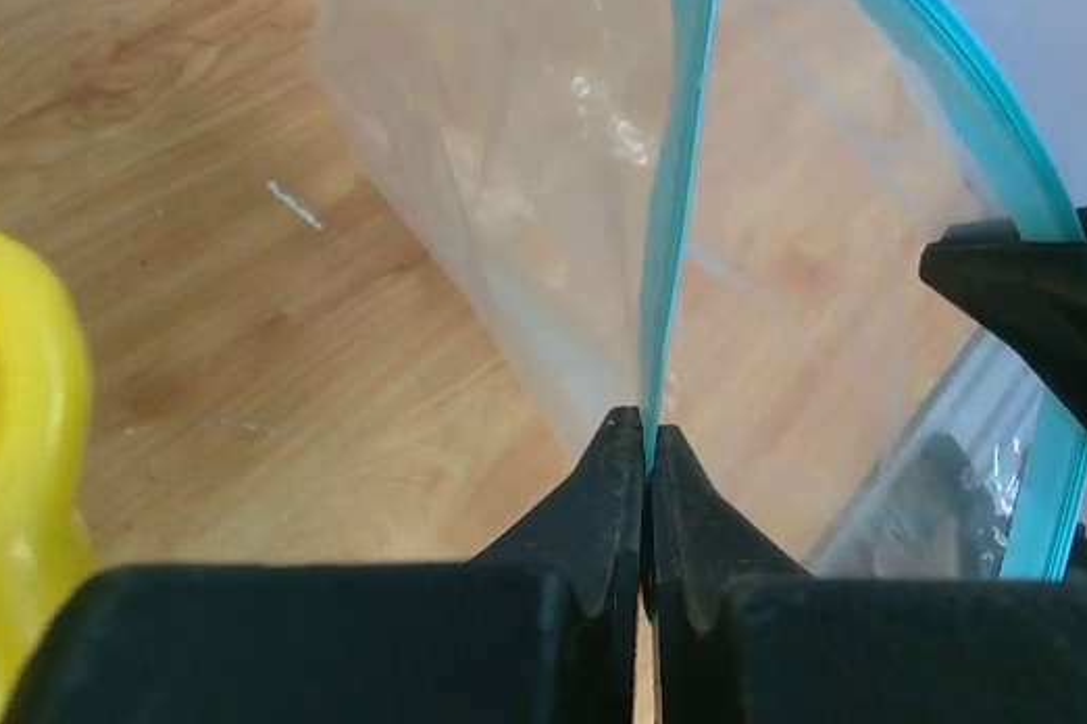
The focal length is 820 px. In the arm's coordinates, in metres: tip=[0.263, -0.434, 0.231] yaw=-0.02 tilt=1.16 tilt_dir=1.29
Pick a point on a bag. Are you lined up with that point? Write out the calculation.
Bag: pixel (765, 154)
Where the gripper would land if lowered straight down: (369, 470)
Gap right in the picture ≈ 0.201 m
Gap up in the picture ≈ 0.189 m
Picture right, in the arm's axes = (cos(yaw), sin(yaw)) = (cos(-0.02), sin(-0.02)) = (1.000, -0.020)
Picture up, in the arm's axes = (-sin(yaw), cos(yaw)) = (0.020, 1.000)
Move = gap right × picture right + gap up × picture up = 0.201 × (1.000, -0.020) + 0.189 × (0.020, 1.000) = (0.205, 0.185) m
New position = tip + move = (0.263, -0.434) + (0.205, 0.185) = (0.468, -0.249) m
Length of the move = √(0.205² + 0.185²) = 0.276 m
Lined up (within 0.02 m)? 0.276 ≥ 0.02, so no
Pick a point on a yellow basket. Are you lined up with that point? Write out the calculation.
Yellow basket: pixel (28, 352)
Where the gripper would land if lowered straight down: (369, 470)
Gap right in the picture ≈ -0.090 m
Gap up in the picture ≈ 0.000 m
Picture right, in the arm's axes = (cos(yaw), sin(yaw)) = (cos(-0.02), sin(-0.02)) = (1.000, -0.020)
Picture up, in the arm's axes = (-sin(yaw), cos(yaw)) = (0.020, 1.000)
Move = gap right × picture right + gap up × picture up = -0.090 × (1.000, -0.020) + 0.000 × (0.020, 1.000) = (-0.090, 0.002) m
New position = tip + move = (0.263, -0.434) + (-0.090, 0.002) = (0.173, -0.432) m
Length of the move = √((-0.090)² + 0.002²) = 0.090 m
Lined up (within 0.02 m)? 0.090 ≥ 0.02, so no
